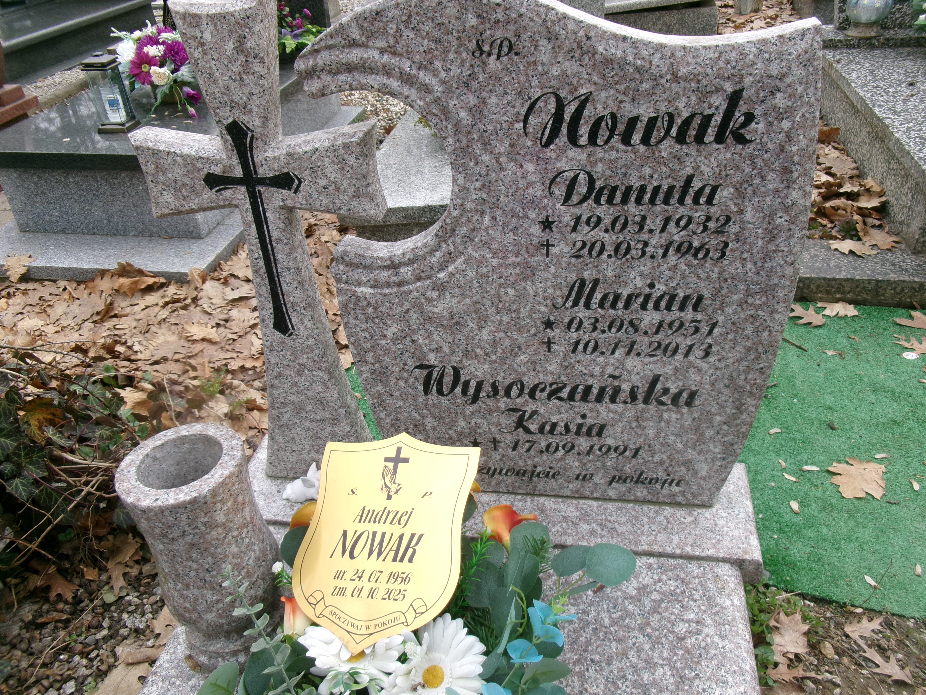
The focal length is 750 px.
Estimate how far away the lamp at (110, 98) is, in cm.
278.3
